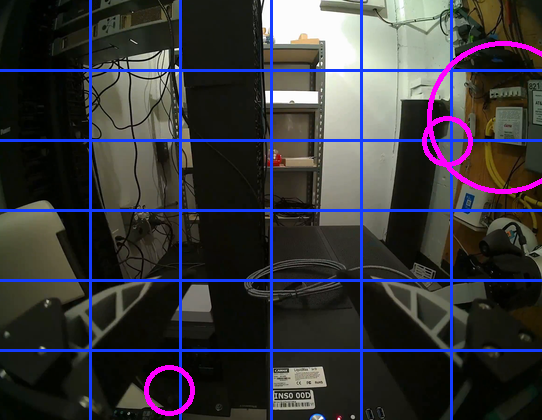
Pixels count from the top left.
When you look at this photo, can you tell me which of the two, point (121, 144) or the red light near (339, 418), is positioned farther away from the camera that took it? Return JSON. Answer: {"value": "point (121, 144)"}
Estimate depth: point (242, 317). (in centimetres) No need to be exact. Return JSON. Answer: {"value_cm": 60}
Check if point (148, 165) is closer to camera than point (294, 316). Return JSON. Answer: {"value": false}
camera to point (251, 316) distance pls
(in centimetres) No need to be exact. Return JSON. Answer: {"value_cm": 60}
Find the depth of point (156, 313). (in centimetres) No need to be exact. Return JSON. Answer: {"value_cm": 8}
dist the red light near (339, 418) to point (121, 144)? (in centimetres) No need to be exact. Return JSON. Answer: {"value_cm": 148}
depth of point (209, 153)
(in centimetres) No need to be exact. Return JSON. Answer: {"value_cm": 47}
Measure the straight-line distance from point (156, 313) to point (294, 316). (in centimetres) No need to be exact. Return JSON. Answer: {"value_cm": 34}
